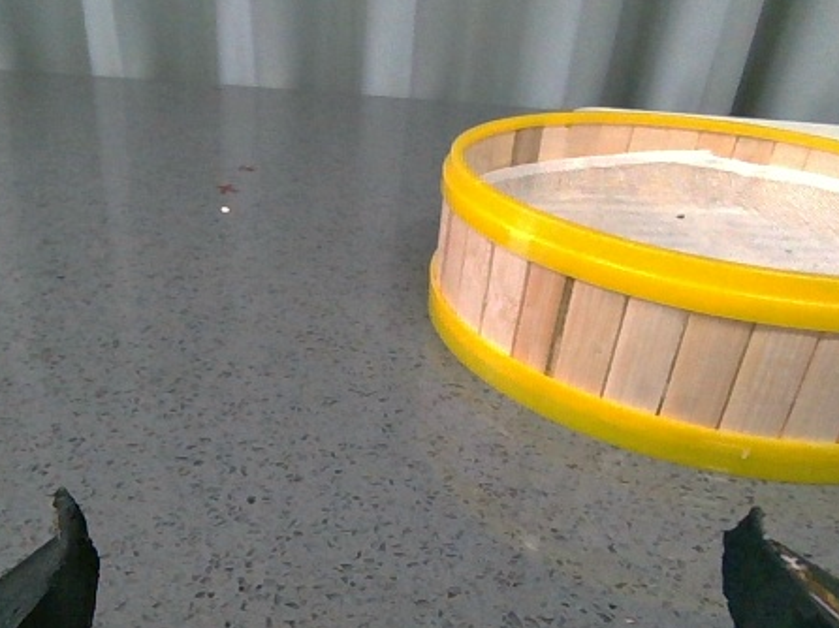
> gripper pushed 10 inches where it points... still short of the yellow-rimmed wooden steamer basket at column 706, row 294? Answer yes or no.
no
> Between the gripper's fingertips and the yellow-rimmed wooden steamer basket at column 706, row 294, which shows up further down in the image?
the gripper's fingertips
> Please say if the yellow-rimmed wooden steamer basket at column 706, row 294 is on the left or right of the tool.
right
